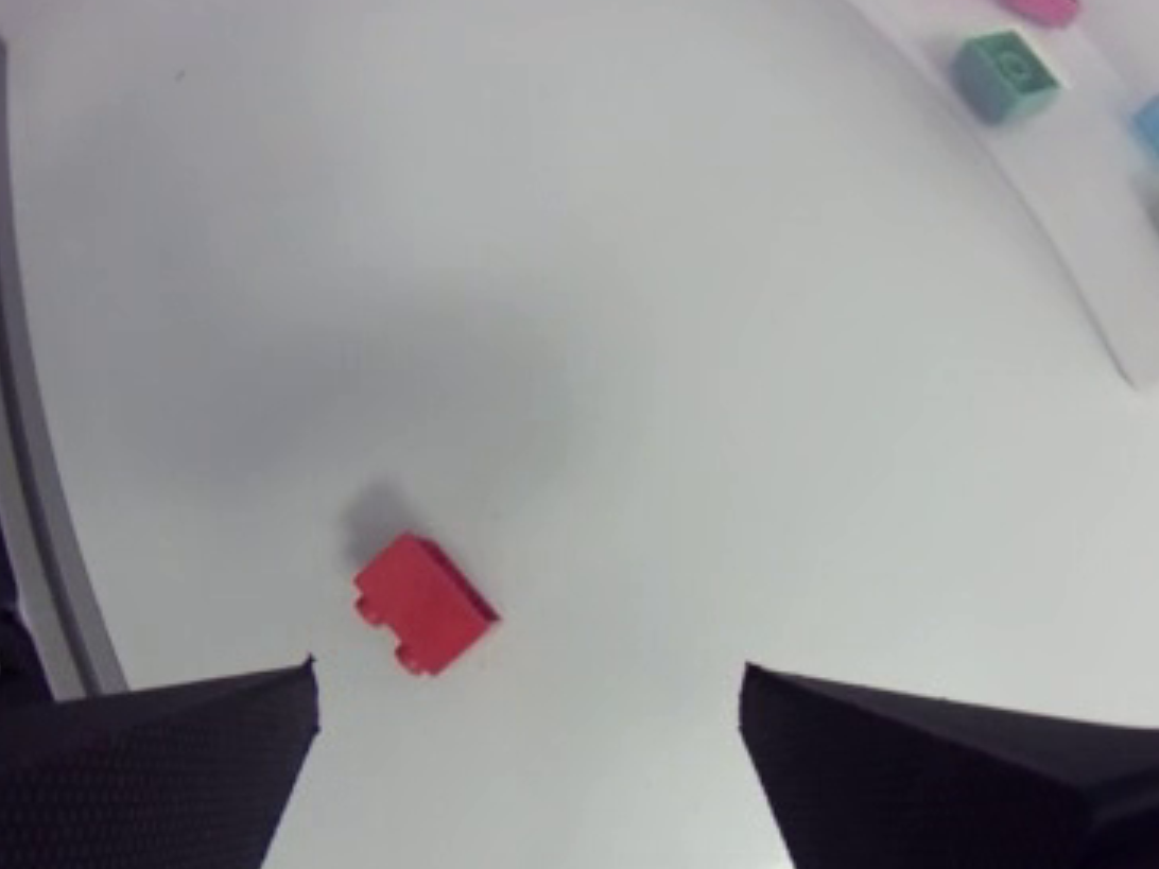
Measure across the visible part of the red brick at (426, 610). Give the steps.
Real size ≈ 3.3 cm
Edge pixels: (375, 552), (463, 653)
Apparent size = sqrt((463 - 375)^2 + (653 - 552)^2) = 134 px
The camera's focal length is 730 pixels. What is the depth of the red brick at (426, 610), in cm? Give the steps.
Depth = focal length * real size / apparent size = 730 * 3.3 / 134 = 18.0 cm
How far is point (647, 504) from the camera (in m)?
0.204
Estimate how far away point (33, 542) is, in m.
0.186
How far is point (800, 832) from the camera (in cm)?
8.7
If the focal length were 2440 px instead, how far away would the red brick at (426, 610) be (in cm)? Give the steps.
Depth = focal length * real size / apparent size = 2440 * 3.3 / 134 = 60.1 cm
